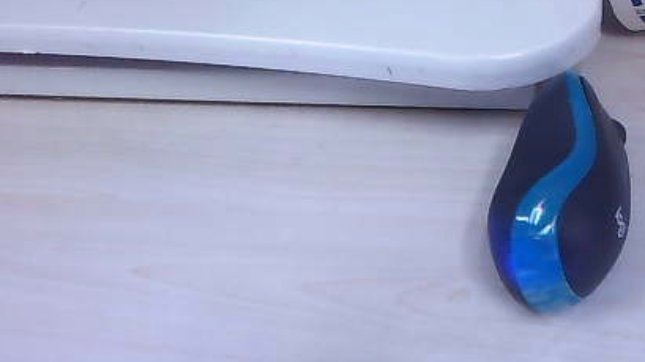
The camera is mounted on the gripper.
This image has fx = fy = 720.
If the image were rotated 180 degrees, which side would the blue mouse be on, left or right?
left
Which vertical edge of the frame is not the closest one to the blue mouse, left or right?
left
